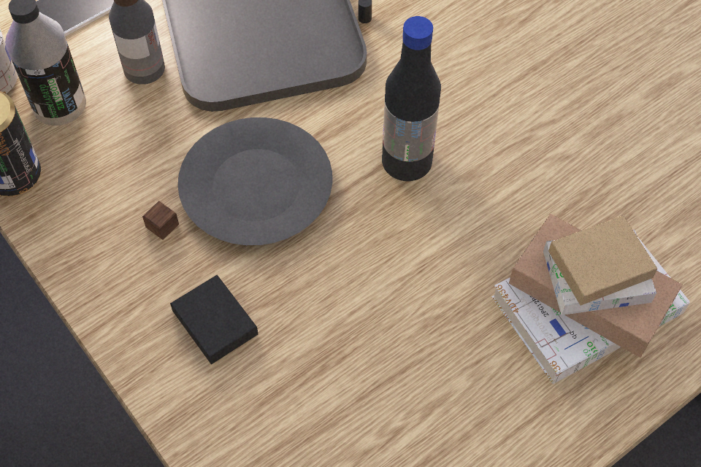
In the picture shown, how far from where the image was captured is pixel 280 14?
4.506 ft

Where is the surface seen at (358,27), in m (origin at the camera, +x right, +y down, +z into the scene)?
(0.011, -0.261, 1.342)

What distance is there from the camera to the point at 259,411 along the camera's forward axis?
1.095 m

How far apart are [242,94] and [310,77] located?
0.300ft

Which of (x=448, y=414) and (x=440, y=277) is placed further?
(x=440, y=277)

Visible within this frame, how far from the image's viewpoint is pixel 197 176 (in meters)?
1.232

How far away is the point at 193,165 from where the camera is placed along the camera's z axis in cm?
123.8

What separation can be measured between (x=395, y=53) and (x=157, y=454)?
0.582 metres

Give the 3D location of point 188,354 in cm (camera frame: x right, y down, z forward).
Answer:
(-17.3, 12.8, 112.8)

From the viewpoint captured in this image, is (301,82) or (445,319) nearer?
(445,319)

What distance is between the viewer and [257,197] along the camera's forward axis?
4.023ft

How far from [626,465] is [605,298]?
1032mm

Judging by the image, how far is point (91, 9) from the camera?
1370mm

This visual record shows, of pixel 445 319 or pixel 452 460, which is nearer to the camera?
pixel 452 460

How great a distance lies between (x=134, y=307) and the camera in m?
1.156

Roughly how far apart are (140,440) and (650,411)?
118.2 centimetres

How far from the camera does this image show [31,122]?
1286 mm

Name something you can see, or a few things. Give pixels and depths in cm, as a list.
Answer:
- box (602, 260): 106.7 cm
- block (161, 220): 118.3 cm
